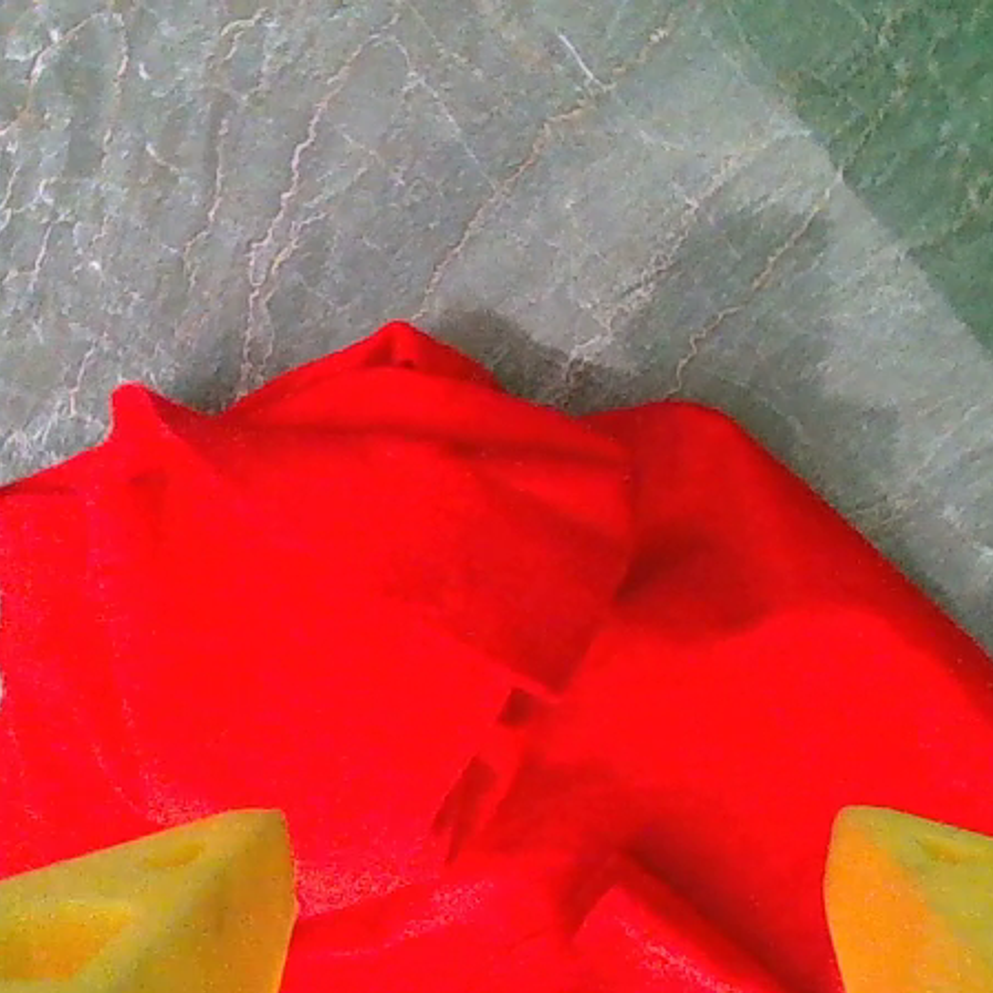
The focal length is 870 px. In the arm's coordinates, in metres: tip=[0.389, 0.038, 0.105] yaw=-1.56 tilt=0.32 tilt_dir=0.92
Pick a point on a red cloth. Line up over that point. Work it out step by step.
Red cloth: at (646, 695)
Going straight down, the gripper lands at: (651, 623)
Gap right in the image ≈ -0.001 m
Gap up in the image ≈ -0.014 m
Image right, in the arm's axes = (cos(yaw), sin(yaw)) = (cos(-1.56), sin(-1.56)) = (0.011, -1.000)
Image up, in the arm's axes = (-sin(yaw), cos(yaw)) = (1.000, 0.011)
Move = gap right × image right + gap up × image up = -0.001 × (0.011, -1.000) + (-0.014) × (1.000, 0.011) = (-0.014, 0.001) m
Goal = tip + move = (0.389, 0.038) + (-0.014, 0.001) = (0.375, 0.039) m
Distance to move = √((-0.014)² + 0.001²) = 0.014 m
Already lined up (within 0.02 m)? 0.014 < 0.02, so yes
